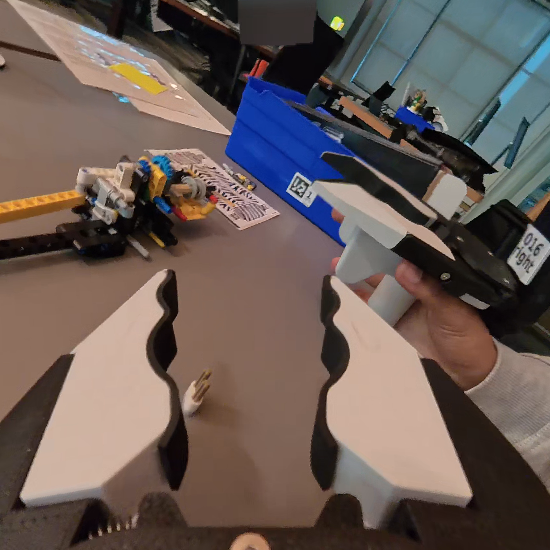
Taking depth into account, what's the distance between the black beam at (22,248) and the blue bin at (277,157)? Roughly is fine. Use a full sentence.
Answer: The blue bin at (277,157) lies at a distance from the black beam at (22,248) of about 371 millimeters.
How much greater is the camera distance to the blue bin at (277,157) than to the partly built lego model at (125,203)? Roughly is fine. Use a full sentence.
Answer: How much farther the blue bin at (277,157) is than the partly built lego model at (125,203) from the camera: 268 millimeters.
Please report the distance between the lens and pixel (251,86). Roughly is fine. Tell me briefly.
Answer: The distance from the camera to pixel (251,86) is 513 millimeters.
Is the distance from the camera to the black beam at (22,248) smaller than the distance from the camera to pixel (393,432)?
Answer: no
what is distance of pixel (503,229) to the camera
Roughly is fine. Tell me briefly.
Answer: The camera sees pixel (503,229) at a depth of 2130 millimeters.
